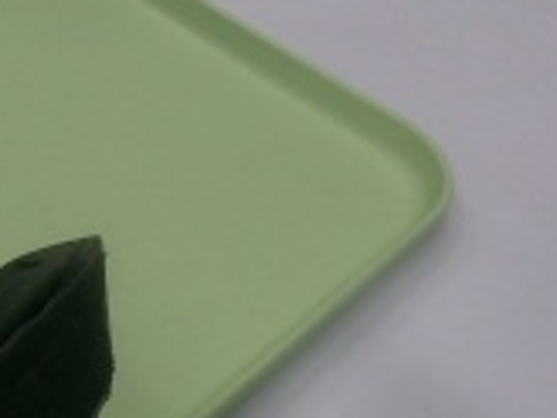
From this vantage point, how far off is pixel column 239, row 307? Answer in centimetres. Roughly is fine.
Approx. 20 centimetres
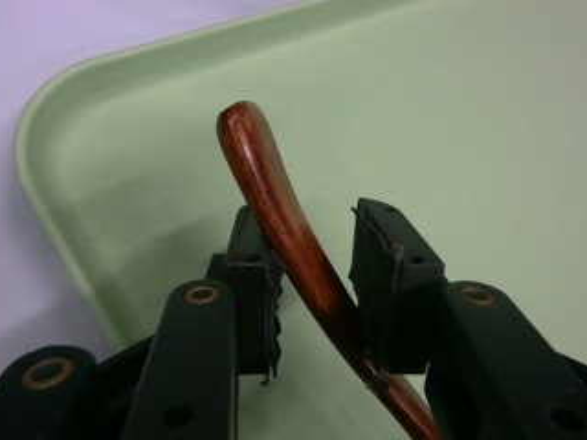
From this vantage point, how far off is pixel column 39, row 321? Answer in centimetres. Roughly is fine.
Approx. 11 centimetres
